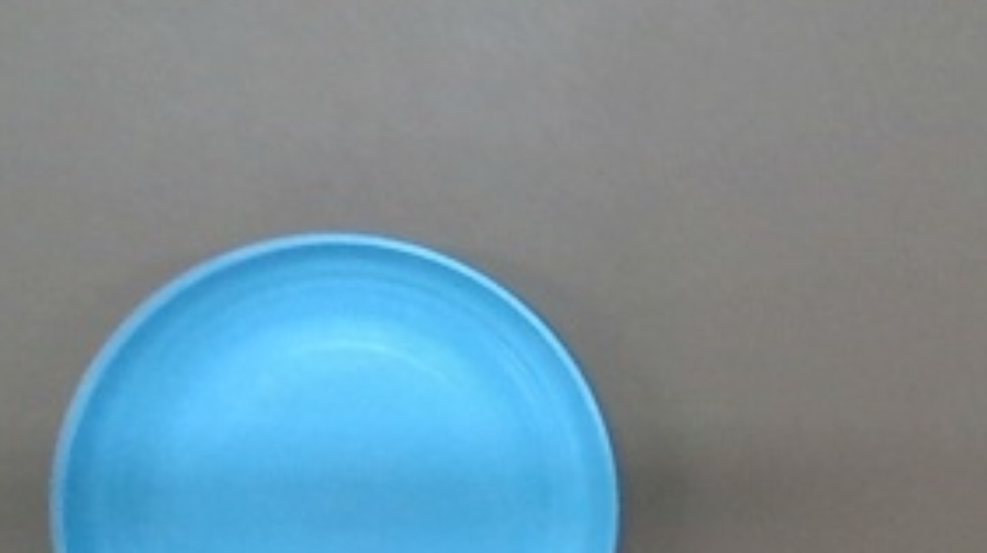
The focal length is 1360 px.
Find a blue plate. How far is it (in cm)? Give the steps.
Location: (334, 484)
Edges: (54, 507), (617, 507)
Size in pixels = 617 - 54 = 563 px
True size ≈ 19.9 cm
Distance = focal length × true size / size in pixels = 1360 × 19.9 / 563 = 48.1 cm
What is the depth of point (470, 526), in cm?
50.0
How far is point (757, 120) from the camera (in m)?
0.50
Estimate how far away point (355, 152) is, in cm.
49.0
